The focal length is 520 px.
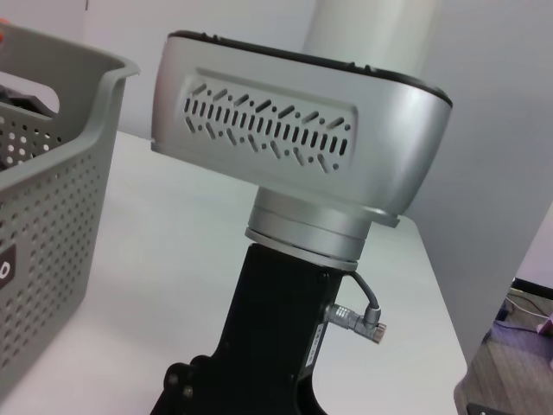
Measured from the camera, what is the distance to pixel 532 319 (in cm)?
225.6

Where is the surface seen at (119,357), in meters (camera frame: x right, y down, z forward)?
(-0.106, 0.104, 0.374)

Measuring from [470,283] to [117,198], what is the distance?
0.619m

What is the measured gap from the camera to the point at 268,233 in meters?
0.212

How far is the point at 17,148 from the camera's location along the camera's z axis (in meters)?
0.418

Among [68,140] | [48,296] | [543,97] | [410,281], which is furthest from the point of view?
[543,97]

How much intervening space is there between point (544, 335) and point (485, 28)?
1.775 metres

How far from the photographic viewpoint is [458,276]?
2.989 feet

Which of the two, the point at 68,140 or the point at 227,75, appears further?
the point at 68,140

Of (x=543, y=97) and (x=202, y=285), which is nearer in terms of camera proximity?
(x=202, y=285)

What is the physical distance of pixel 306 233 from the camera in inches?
8.11

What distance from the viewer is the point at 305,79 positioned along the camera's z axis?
183 millimetres

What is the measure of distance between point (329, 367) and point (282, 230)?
25.4 centimetres

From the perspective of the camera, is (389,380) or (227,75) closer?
(227,75)

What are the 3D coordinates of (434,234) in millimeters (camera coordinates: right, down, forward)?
(275, 40, 888)

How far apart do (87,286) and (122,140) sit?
40.2 cm

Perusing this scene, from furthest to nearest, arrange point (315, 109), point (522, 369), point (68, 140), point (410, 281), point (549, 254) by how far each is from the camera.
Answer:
point (549, 254), point (522, 369), point (410, 281), point (68, 140), point (315, 109)

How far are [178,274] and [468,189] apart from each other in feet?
1.794

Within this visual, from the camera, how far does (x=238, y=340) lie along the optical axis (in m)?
0.220

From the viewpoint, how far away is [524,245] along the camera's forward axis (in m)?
0.873

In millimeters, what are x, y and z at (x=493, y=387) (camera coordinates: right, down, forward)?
(724, 574, 1724)

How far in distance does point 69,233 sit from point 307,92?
0.697 feet

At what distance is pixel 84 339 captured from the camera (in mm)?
381
